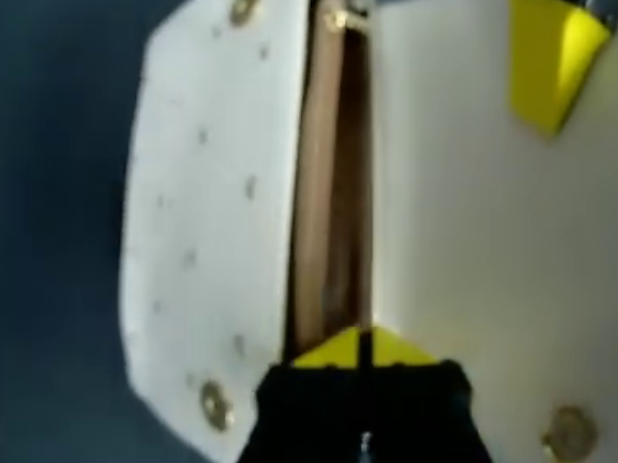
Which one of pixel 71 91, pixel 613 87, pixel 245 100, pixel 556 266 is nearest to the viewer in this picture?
pixel 613 87

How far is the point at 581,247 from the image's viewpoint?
0.079 metres

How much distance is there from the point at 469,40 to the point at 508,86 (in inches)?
1.18

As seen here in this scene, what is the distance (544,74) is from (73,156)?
0.736 feet

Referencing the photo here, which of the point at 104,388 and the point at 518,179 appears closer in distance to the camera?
the point at 518,179

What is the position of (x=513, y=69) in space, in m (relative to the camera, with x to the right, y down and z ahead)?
(0.060, -0.048, 0.082)

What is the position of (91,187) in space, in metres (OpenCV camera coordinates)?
(-0.128, -0.021, 0.175)

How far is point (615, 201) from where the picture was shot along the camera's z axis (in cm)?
6.6

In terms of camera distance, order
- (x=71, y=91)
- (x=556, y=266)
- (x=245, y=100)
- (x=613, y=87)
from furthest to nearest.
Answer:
(x=71, y=91) > (x=245, y=100) > (x=556, y=266) > (x=613, y=87)

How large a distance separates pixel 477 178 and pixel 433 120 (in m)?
0.031

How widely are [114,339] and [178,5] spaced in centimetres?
21.7

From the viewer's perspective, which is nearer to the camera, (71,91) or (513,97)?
(513,97)

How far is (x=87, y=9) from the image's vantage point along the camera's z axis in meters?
0.157

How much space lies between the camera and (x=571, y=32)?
5.9 centimetres

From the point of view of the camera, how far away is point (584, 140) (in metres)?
0.074

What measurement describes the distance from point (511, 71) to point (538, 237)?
5.3cm

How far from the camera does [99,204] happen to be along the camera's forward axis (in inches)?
7.02

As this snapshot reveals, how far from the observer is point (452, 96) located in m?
0.117

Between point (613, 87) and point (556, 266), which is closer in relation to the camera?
point (613, 87)

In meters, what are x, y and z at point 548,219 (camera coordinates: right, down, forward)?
(0.073, -0.002, 0.089)

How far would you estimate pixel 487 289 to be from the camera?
107mm

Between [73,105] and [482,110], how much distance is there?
21.3 centimetres

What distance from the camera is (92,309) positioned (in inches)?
6.96
